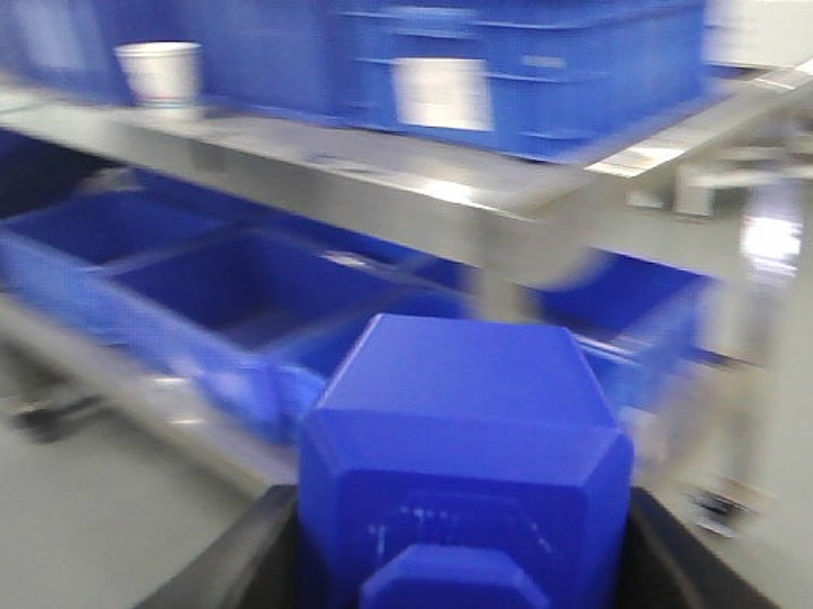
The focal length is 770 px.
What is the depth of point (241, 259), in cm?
158.6
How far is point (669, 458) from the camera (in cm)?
113.9
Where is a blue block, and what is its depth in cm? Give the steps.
Position in the image: (462, 470)
Opposite edges: (299, 513), (620, 538)
Span in the image = sqrt((620 - 299)^2 + (538 - 513)^2) = 322 px
Physical span ≈ 4.4 cm
Depth = focal length * physical span / span in the image = 770 * 4.4 / 322 = 10.5 cm
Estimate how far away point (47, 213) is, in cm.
174.5
